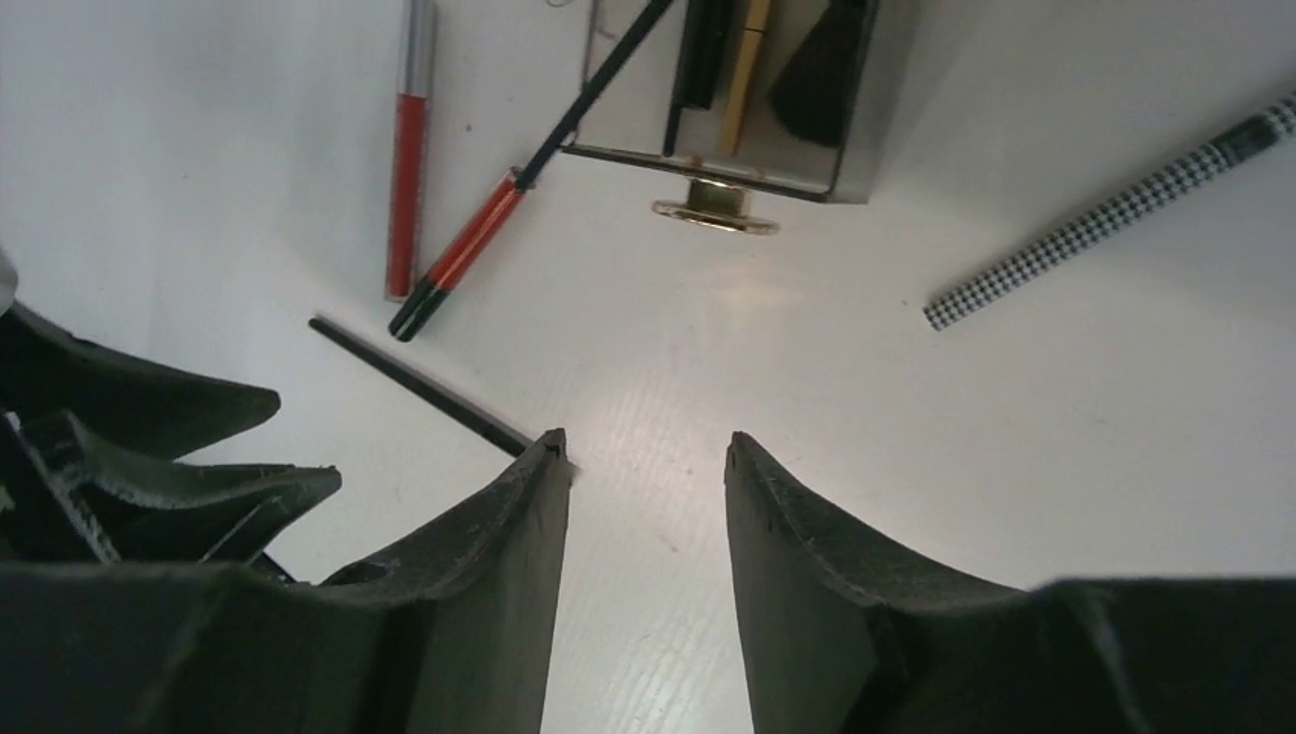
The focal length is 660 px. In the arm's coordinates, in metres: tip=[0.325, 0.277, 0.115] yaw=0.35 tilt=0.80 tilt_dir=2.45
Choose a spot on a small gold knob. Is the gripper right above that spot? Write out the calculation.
Small gold knob: pixel (717, 205)
Going straight down, the gripper lands at: (780, 355)
Offset right in the image ≈ -0.009 m
Offset up in the image ≈ 0.052 m
Image right, in the arm's axes = (cos(yaw), sin(yaw)) = (cos(0.35), sin(0.35)) = (0.939, 0.343)
Image up, in the arm's axes = (-sin(yaw), cos(yaw)) = (-0.343, 0.939)
Move = offset right × image right + offset up × image up = -0.009 × (0.939, 0.343) + 0.052 × (-0.343, 0.939) = (-0.026, 0.046) m
New position = tip + move = (0.325, 0.277) + (-0.026, 0.046) = (0.299, 0.323) m
Distance to move = √((-0.026)² + 0.046²) = 0.053 m
Lined up (within 0.02 m)? 0.053 ≥ 0.02, so no
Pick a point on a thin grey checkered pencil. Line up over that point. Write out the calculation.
Thin grey checkered pencil: pixel (1266, 129)
Going straight down, the gripper lands at: (780, 355)
Offset right in the image ≈ 0.126 m
Offset up in the image ≈ 0.072 m
Image right, in the arm's axes = (cos(yaw), sin(yaw)) = (cos(0.35), sin(0.35)) = (0.939, 0.343)
Image up, in the arm's axes = (-sin(yaw), cos(yaw)) = (-0.343, 0.939)
Move = offset right × image right + offset up × image up = 0.126 × (0.939, 0.343) + 0.072 × (-0.343, 0.939) = (0.094, 0.111) m
New position = tip + move = (0.325, 0.277) + (0.094, 0.111) = (0.419, 0.388) m
Distance to move = √(0.094² + 0.111²) = 0.145 m
Lined up already (within 0.02 m)? 0.145 ≥ 0.02, so no
